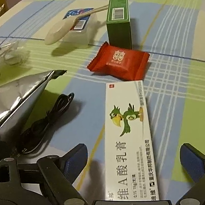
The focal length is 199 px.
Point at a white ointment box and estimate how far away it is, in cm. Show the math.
Location: (129, 133)
Opposite edges: (104, 142), (151, 140)
Size in pixels = √((151 − 104)² + (142 − 140)²) = 47 px
True size ≈ 4.3 cm
Depth = focal length × true size ÷ size in pixels = 199 × 4.3 ÷ 47 = 18.2 cm
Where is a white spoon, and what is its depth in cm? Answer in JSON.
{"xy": [58, 31], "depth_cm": 26.9}
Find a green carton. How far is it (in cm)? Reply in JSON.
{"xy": [118, 19], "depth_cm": 23.9}
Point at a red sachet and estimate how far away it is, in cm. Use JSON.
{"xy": [118, 60], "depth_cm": 24.3}
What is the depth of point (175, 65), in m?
0.261
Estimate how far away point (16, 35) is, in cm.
34.6
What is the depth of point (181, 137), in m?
0.191
